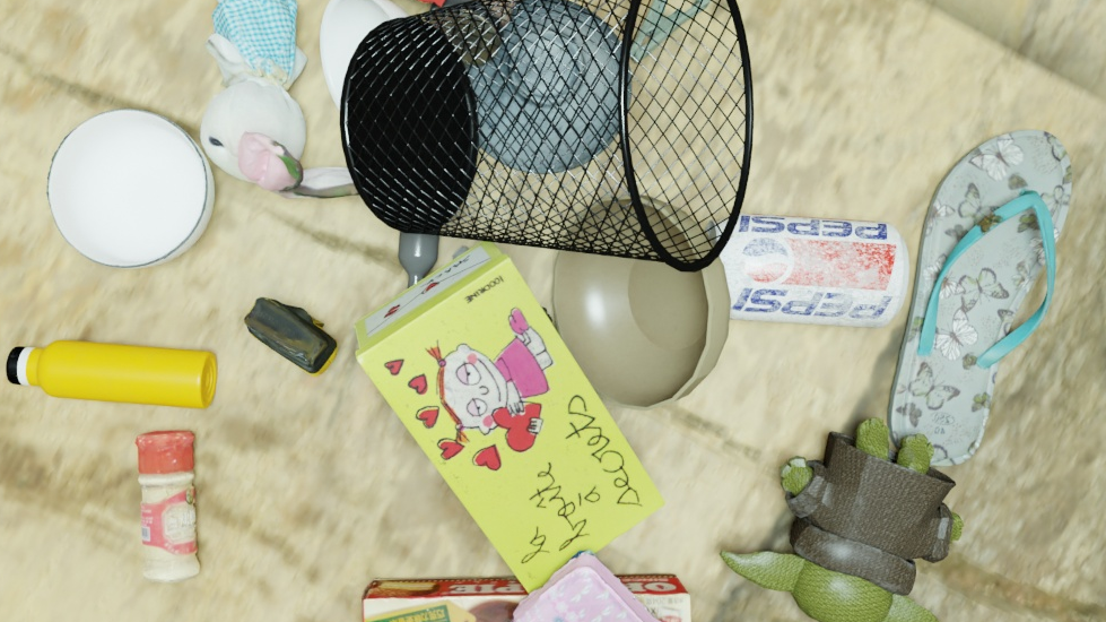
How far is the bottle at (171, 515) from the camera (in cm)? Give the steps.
Endpoints: (166, 430), (172, 582)
Physical size ≈ 11.2 cm
Size in pixels = √((172 − 166)² + (582 − 430)²) = 152 px
Focal length ≈ 1040 px
Distance = focal length × physical size / size in pixels = 1040 × 11.2 / 152 = 76.6 cm
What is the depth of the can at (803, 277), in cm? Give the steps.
Endpoints: (719, 259), (908, 271)
Physical size ≈ 13.8 cm
Size in pixels = √((908 − 719)² + (271 − 259)²) = 189 px
Distance = focal length × physical size / size in pixels = 1040 × 13.8 / 189 = 75.9 cm
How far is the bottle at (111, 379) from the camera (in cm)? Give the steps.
Endpoints: (6, 364), (216, 380)
Physical size ≈ 15.5 cm
Size in pixels = √((216 − 6)² + (380 − 364)²) = 211 px
Distance = focal length × physical size / size in pixels = 1040 × 15.5 / 211 = 76.4 cm
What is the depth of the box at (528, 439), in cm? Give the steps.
Endpoints: (420, 280), (599, 550)
Physical size ≈ 22.5 cm
Size in pixels = √((599 − 420)² + (550 − 280)²) = 324 px
Distance = focal length × physical size / size in pixels = 1040 × 22.5 / 324 = 72.2 cm
